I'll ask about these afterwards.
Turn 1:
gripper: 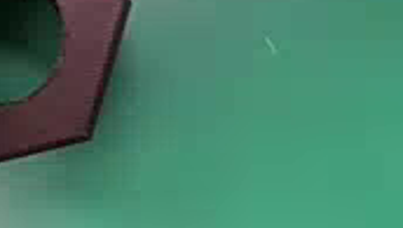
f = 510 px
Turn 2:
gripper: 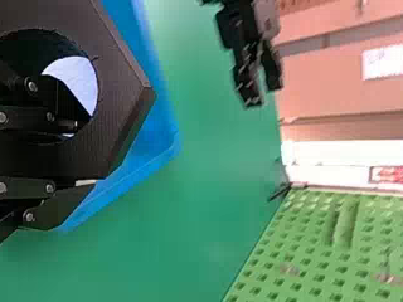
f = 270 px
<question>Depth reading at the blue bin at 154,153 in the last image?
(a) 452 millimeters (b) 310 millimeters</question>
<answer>(a) 452 millimeters</answer>
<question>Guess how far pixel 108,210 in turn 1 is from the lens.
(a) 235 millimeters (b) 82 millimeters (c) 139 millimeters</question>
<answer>(a) 235 millimeters</answer>
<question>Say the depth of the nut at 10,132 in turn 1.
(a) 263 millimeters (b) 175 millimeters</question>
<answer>(b) 175 millimeters</answer>
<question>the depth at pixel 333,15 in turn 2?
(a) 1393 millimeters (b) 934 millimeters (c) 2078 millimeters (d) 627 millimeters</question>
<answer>(c) 2078 millimeters</answer>
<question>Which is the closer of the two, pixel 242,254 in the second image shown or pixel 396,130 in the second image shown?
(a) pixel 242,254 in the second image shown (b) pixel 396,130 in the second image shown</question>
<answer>(a) pixel 242,254 in the second image shown</answer>
